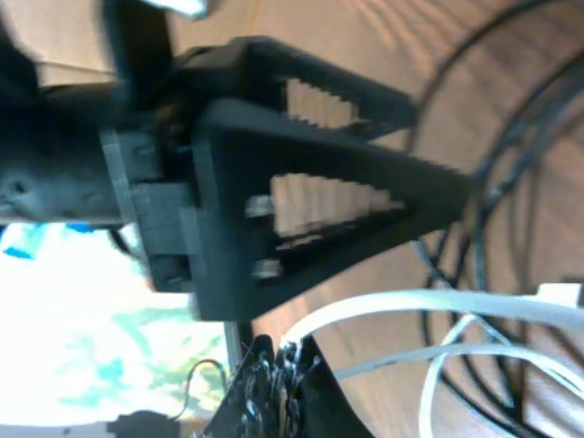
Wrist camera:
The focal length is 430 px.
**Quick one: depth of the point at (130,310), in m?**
Close to 1.099 m.

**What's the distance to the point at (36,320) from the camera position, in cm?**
Estimated at 104.6 cm.

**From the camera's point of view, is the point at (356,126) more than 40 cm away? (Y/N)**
N.

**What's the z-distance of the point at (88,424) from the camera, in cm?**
About 36.4 cm.

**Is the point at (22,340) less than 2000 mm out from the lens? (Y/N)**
Y.

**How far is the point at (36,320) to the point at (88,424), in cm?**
Approximately 83.2 cm.

